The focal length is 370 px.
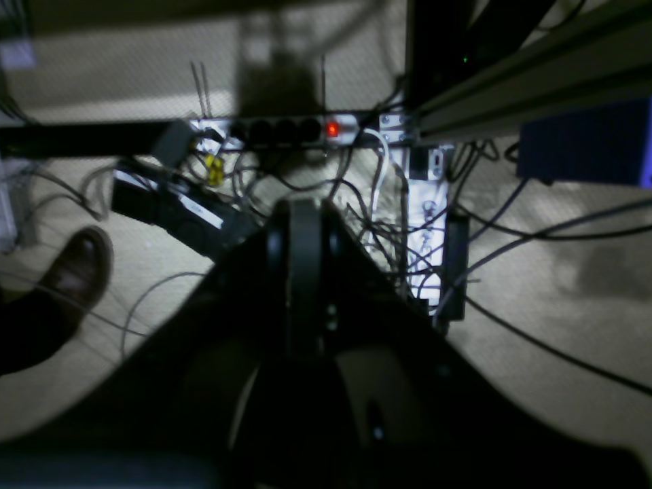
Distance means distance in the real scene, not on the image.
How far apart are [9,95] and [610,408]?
93.3 cm

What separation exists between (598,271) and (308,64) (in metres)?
0.46

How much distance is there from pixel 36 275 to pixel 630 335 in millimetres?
850

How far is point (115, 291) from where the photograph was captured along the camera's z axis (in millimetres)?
529

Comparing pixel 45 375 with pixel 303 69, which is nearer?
pixel 303 69

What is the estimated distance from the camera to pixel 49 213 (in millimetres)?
495

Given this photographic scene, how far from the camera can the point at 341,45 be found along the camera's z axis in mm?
400

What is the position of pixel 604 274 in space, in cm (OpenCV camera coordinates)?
(36.8, 4.0, 50.6)

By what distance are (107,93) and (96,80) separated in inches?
0.77

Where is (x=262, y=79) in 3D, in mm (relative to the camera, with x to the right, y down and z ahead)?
(-72, -186, 415)

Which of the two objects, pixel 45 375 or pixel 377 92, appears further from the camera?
pixel 45 375

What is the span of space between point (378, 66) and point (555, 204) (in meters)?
0.29

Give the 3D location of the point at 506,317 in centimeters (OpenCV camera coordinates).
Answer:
(25.3, 10.3, 53.3)

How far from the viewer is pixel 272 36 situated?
0.40 metres

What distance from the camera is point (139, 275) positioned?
520 millimetres

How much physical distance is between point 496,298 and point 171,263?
0.46 m

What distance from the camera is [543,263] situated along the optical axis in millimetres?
510

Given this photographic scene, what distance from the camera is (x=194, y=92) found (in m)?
0.42

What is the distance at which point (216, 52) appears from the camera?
1.354ft

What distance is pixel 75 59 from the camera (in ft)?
1.41
